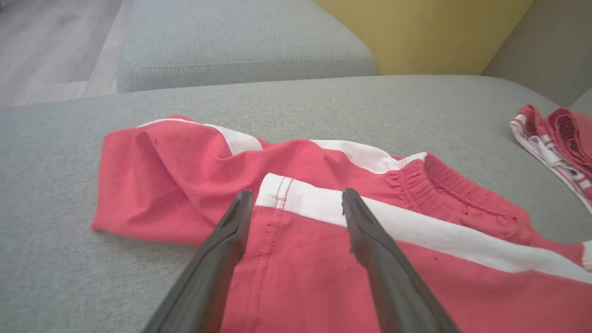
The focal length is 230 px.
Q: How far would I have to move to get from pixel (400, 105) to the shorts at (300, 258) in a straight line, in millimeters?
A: 256 millimeters
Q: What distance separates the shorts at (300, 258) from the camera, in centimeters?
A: 12.2 centimeters
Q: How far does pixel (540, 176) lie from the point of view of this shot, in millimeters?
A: 236 millimeters
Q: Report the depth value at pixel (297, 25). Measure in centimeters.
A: 50.2 centimeters
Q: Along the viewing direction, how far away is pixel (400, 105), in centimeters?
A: 29.2 centimeters
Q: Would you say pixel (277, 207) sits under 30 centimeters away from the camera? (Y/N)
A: Y
